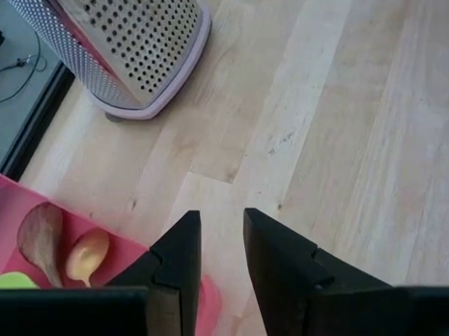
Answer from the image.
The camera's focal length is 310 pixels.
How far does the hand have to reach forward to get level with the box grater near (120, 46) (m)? About 0.187 m along the axis.
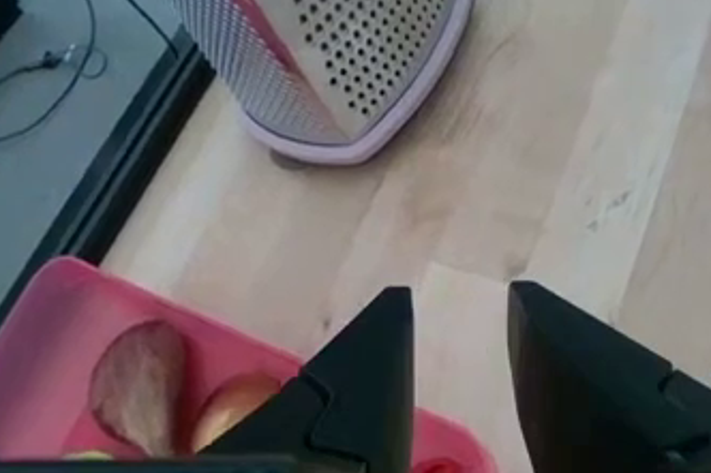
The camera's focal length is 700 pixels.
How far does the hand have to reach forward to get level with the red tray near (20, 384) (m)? About 0.224 m along the axis.
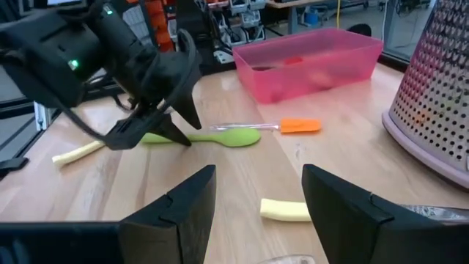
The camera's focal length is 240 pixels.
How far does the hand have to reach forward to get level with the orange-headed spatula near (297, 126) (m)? About 0.238 m along the axis.
